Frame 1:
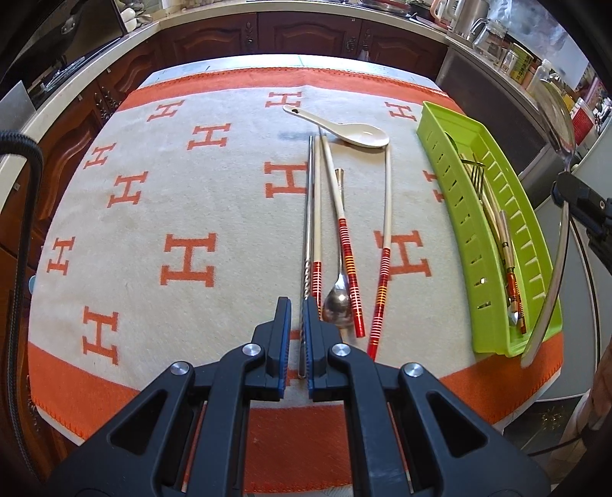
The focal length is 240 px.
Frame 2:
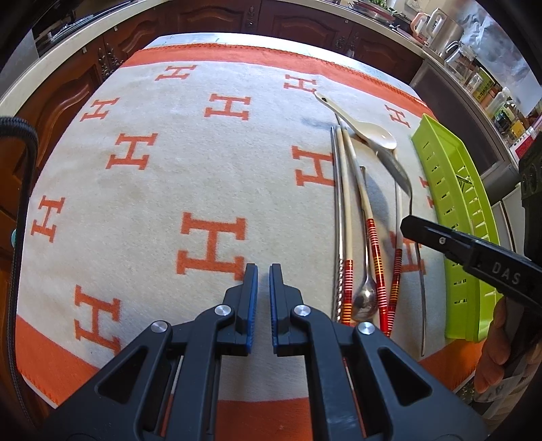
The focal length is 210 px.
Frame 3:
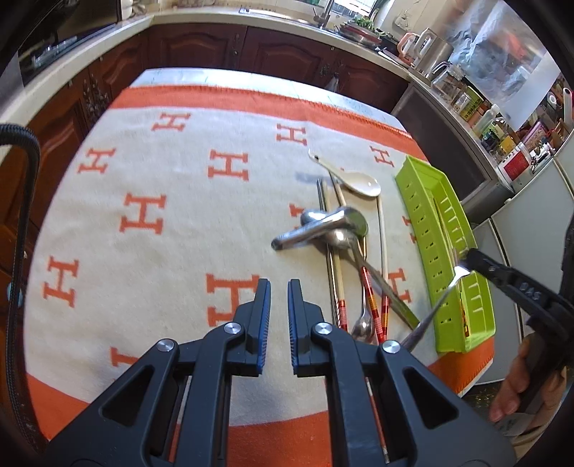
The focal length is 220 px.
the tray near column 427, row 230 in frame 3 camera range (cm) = 25.2
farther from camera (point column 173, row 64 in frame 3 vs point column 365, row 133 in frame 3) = point column 173, row 64 in frame 3
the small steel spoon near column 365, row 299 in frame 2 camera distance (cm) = 13.3
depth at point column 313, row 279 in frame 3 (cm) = 20.0
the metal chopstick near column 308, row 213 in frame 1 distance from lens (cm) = 19.3
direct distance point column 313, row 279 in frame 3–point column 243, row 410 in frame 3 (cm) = 13.3
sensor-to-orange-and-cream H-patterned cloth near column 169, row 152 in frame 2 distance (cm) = 16.2
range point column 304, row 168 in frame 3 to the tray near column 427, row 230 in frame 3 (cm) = 18.8
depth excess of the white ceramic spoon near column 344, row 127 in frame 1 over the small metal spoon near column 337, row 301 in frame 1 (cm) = 8.3
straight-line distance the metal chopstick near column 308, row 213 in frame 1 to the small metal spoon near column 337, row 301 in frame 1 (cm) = 7.6
